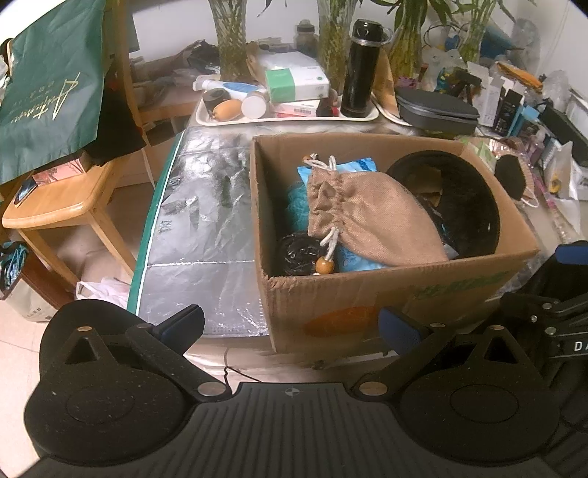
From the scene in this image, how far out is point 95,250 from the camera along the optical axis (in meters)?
0.871

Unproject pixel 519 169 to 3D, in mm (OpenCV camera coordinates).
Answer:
(500, -164, 425)

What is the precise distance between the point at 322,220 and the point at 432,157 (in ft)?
0.504

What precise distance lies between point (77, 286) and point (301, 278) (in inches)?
39.25

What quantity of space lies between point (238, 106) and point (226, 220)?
293 mm

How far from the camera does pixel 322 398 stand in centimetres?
5.7

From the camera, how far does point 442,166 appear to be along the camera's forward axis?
10.03 inches

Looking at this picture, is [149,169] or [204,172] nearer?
[204,172]

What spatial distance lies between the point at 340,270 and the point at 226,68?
0.640m

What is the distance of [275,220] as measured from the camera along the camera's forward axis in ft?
0.936

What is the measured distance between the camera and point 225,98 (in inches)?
21.91

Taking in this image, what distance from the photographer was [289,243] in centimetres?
20.7

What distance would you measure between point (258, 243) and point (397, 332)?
102 millimetres

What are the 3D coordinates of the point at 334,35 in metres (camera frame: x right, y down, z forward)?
(0.104, -0.511, 0.519)

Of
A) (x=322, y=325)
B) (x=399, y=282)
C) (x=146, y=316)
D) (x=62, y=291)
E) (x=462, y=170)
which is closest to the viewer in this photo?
(x=399, y=282)

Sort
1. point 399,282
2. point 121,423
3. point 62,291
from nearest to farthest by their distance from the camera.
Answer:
point 121,423, point 399,282, point 62,291

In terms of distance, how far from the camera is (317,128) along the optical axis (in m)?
0.546

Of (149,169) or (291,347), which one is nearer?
(291,347)

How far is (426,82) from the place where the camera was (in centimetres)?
66.8

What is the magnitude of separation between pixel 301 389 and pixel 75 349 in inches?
2.98

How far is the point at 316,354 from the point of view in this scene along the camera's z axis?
0.279 m

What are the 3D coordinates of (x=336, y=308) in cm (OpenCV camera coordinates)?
(3.2, 4.6, 19.0)

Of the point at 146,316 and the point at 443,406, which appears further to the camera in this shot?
the point at 146,316
